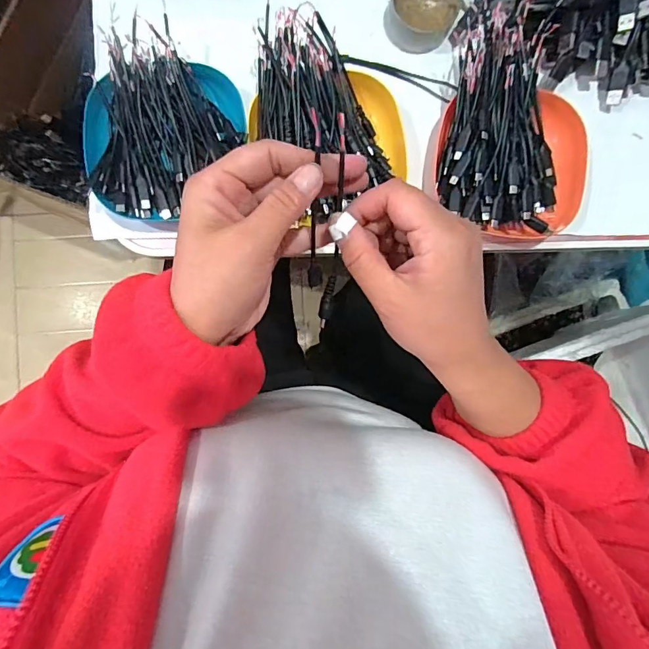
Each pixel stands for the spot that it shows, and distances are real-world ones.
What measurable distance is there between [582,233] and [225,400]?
1.249 feet

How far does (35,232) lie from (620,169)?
98.7 cm

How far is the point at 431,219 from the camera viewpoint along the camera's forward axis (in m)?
0.234

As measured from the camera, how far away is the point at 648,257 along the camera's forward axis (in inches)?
30.54

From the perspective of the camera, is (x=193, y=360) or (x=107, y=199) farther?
(x=107, y=199)

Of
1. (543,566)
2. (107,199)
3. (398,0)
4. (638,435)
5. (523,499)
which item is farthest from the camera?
(638,435)

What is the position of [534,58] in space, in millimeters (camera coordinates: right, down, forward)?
(183, -233, 391)

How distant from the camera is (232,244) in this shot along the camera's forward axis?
0.223m

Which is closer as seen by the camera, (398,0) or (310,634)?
(310,634)

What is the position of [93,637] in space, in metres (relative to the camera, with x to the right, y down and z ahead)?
(-0.087, 0.119, 0.161)

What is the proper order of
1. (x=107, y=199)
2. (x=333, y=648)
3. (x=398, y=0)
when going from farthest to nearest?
(x=398, y=0)
(x=107, y=199)
(x=333, y=648)

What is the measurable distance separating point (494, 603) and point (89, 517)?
0.202 meters

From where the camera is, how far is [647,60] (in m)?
0.420

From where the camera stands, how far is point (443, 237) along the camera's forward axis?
0.765ft

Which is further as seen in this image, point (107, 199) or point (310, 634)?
point (107, 199)

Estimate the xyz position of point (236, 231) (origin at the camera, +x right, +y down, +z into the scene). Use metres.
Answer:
(-0.046, -0.048, 0.224)

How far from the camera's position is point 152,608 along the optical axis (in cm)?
17.4

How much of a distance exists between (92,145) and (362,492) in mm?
358

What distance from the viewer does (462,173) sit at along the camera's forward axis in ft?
1.280

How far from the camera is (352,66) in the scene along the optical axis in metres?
0.424

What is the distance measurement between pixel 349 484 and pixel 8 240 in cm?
93.8

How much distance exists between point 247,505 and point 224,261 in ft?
0.416

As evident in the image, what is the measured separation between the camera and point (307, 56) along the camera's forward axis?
371 millimetres
